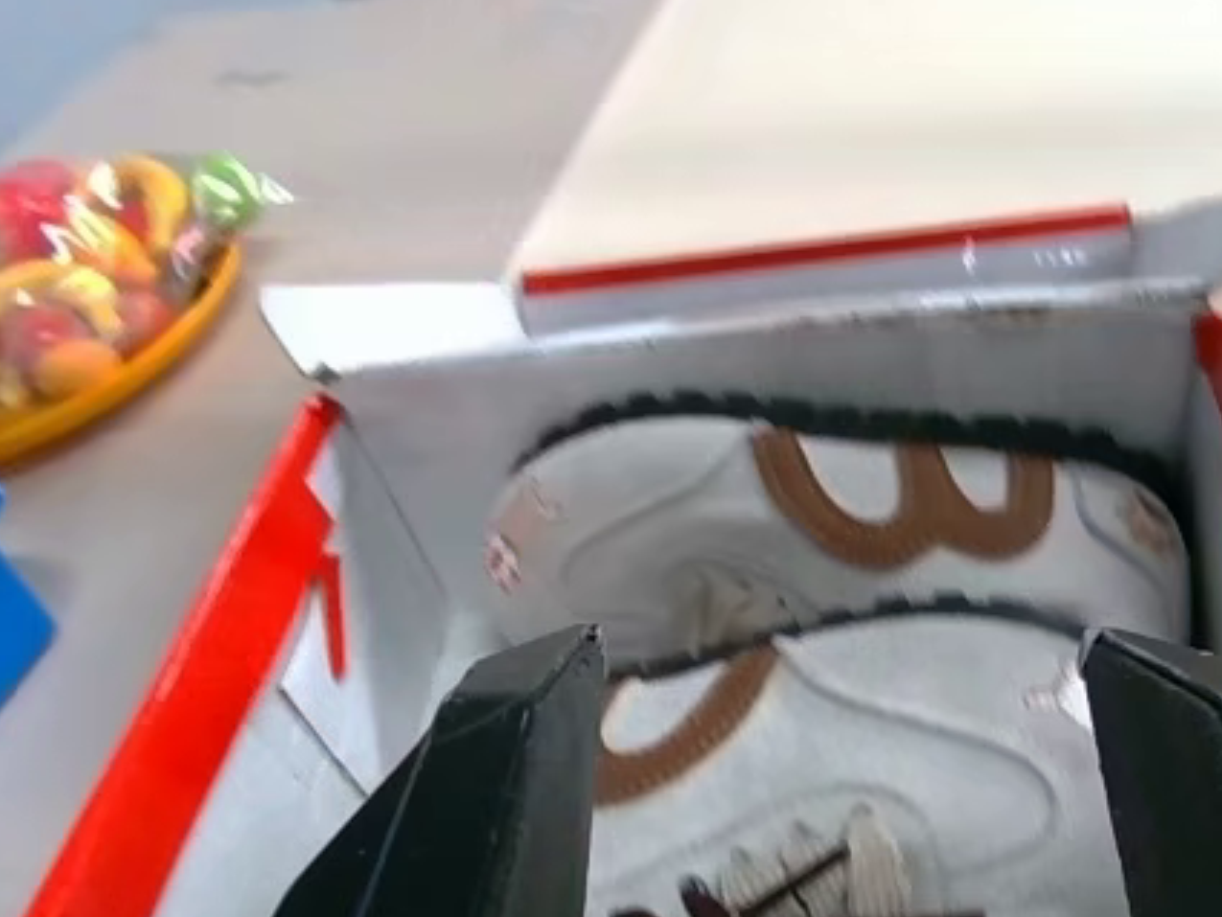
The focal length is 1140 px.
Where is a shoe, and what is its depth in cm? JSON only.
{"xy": [685, 536], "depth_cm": 23.6}
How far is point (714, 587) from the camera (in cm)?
23.7
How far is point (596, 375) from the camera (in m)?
0.24
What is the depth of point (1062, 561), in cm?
21.5
